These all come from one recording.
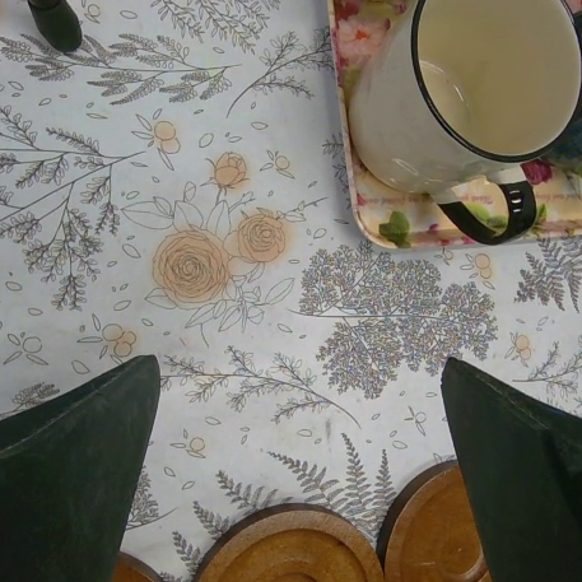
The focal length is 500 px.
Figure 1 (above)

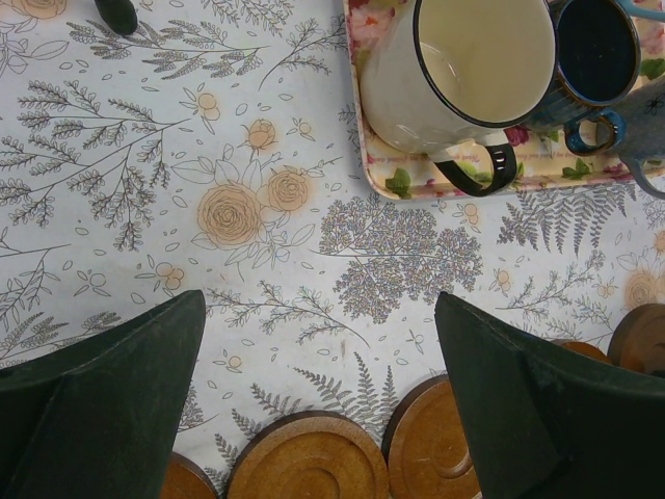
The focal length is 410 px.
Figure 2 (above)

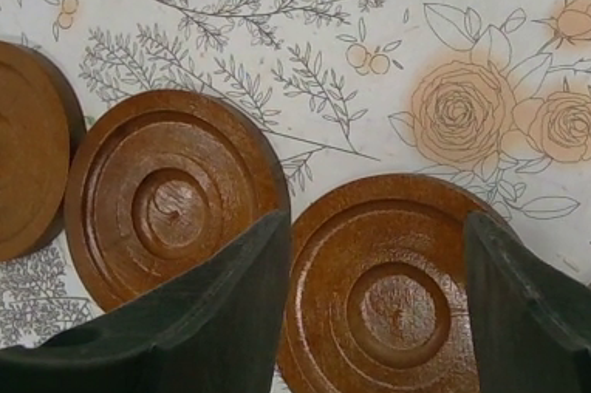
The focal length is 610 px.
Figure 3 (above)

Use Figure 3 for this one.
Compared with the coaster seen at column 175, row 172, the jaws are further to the right in the image.
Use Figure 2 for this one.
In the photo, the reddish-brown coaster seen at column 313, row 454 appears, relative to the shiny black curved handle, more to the left.
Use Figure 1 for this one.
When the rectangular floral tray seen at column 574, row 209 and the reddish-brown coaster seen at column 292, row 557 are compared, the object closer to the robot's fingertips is the reddish-brown coaster.
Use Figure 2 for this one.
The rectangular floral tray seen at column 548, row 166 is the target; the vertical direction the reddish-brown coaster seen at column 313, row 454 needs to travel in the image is up.
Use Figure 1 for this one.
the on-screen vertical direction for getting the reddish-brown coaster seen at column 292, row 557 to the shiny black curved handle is up
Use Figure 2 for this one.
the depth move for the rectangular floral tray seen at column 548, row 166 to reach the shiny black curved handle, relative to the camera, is closer
